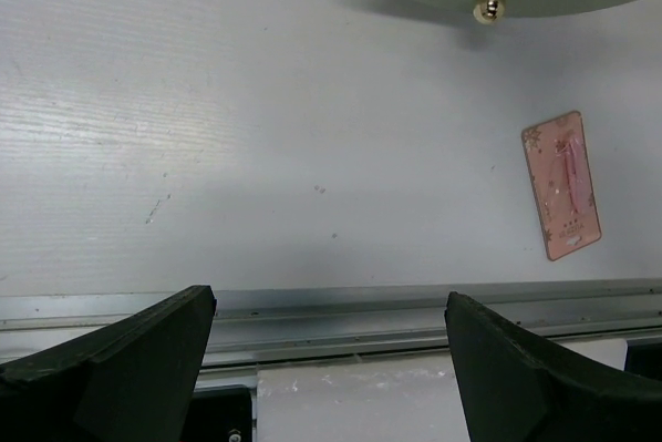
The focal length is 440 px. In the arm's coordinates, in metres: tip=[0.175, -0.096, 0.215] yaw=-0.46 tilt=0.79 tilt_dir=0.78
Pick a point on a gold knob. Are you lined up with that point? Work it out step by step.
Gold knob: at (488, 12)
Where the gripper would land if lowered straight down: (255, 235)
Error right in the picture ≈ 0.158 m
Error up in the picture ≈ 0.162 m
Picture right, in the arm's axes = (cos(yaw), sin(yaw)) = (cos(-0.46), sin(-0.46)) = (0.896, -0.444)
Picture up, in the arm's axes = (-sin(yaw), cos(yaw)) = (0.444, 0.896)
Move = error right * picture right + error up * picture up = 0.158 * (0.896, -0.444) + 0.162 * (0.444, 0.896) = (0.213, 0.075) m
New position = tip + move = (0.175, -0.096) + (0.213, 0.075) = (0.388, -0.021) m
Length of the move = sqrt(0.213^2 + 0.075^2) = 0.226 m
Lined up (within 0.02 m)? 0.226 >= 0.02, so no
